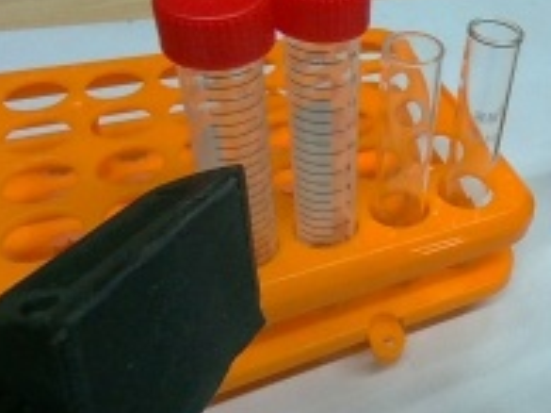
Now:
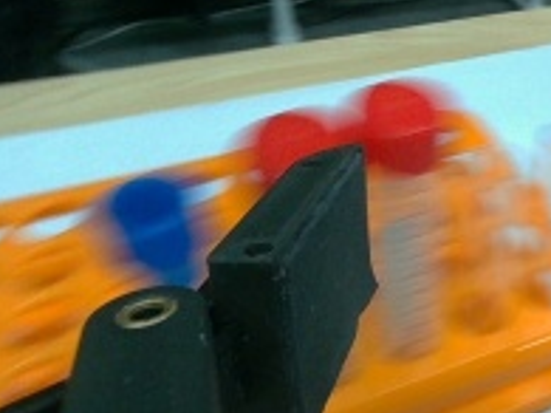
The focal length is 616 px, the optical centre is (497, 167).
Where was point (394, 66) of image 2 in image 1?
hidden
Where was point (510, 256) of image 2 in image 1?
[430, 159]
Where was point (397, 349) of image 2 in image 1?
[313, 235]
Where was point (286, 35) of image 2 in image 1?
out of view
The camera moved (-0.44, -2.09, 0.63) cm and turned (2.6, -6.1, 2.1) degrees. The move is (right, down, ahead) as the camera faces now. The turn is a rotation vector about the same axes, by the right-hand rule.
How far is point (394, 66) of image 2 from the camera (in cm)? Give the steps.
In image 1: hidden, so can't triangulate
Estimated depth ~ 42.6 cm
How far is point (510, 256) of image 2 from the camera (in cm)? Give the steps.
In image 1: (430, 159)
Lens distortion: small
With the camera's turn undone = (430, 159) rotated by (-2.6, 6.1, -2.1) degrees = (496, 188)
Parallax in y = 188 - 256 = -68 px
Pixels from centre = 188 - 167 = 21 px
Depth = (focal length * move down - pixels from centre * move ahead) / parallax = (616 * (-2.09) - 21 * 0.63) / (-68) = (-1287.44 - 13.23) / (-68) = -1300.67 / (-68) = 19.1 cm
